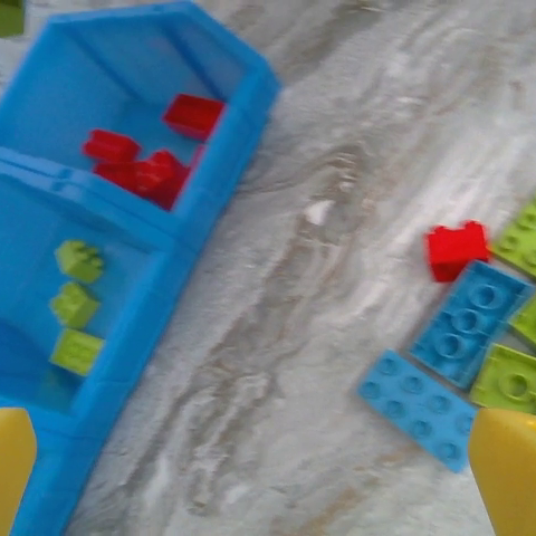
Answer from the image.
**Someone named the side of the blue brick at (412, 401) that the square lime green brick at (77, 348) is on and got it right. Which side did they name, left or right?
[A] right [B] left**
[B]

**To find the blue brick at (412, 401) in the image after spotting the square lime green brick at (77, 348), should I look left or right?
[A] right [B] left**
[A]

